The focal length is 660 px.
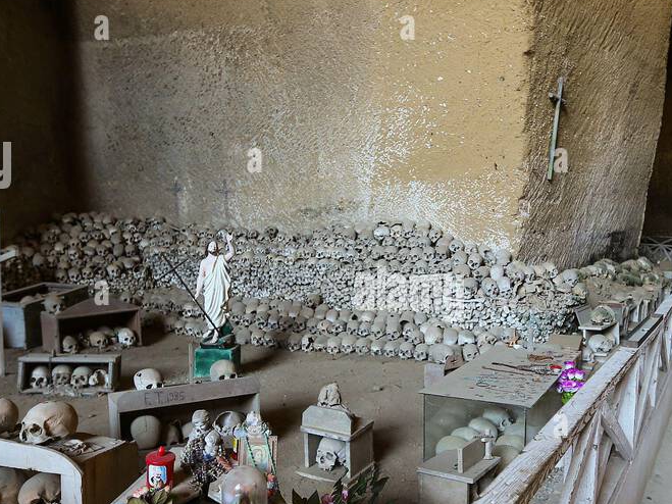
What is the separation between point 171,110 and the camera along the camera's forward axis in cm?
1237

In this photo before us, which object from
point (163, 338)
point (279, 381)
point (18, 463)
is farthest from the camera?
point (163, 338)

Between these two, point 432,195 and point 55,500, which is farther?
point 432,195

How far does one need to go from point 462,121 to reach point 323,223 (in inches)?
114

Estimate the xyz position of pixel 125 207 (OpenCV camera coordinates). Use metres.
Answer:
(-3.88, -0.76, 13.13)

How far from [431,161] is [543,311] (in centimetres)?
266

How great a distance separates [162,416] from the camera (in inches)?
229

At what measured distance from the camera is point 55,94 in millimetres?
13194

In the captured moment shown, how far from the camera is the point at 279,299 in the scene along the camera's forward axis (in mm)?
10657

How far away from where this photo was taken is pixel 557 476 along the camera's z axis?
4238mm

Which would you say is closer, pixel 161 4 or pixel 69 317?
pixel 69 317

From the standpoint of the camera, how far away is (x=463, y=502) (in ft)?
12.6

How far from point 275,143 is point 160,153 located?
8.38ft

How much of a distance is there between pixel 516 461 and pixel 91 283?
10.8 metres

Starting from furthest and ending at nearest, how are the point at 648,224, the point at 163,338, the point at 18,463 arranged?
1. the point at 648,224
2. the point at 163,338
3. the point at 18,463

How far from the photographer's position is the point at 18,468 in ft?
13.5

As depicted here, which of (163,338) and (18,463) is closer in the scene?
(18,463)

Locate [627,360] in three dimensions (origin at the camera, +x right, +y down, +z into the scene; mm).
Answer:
(1748, 643, 3741)

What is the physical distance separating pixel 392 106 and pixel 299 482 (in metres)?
6.06

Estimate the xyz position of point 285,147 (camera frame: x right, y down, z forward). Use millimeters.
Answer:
(-773, -1635, 11116)

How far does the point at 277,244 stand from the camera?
36.2 ft

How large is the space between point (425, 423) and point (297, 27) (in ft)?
24.8

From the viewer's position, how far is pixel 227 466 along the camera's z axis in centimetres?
344
